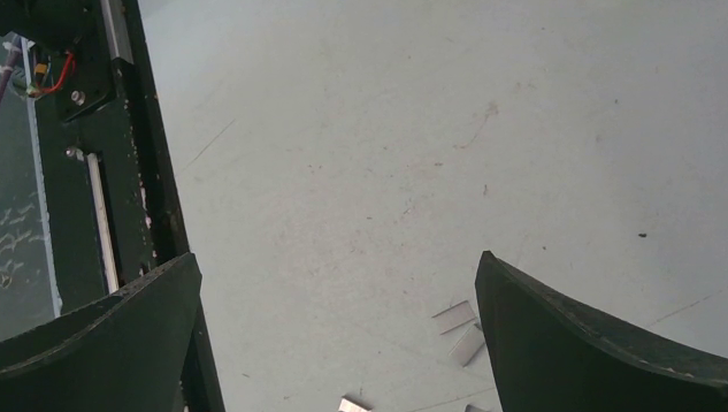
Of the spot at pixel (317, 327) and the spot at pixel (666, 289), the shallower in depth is the spot at pixel (666, 289).
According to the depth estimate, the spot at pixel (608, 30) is 33.1 cm from the camera.
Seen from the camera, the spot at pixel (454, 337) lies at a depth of 33.1 cm.
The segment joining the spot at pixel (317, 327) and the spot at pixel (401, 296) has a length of 6.8 cm.
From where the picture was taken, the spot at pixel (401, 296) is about 34.8 cm away.
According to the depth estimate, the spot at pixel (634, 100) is 31.9 cm from the camera.
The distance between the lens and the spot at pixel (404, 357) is 34.0 cm.
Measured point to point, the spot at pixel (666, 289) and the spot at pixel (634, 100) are 11.7 cm apart.
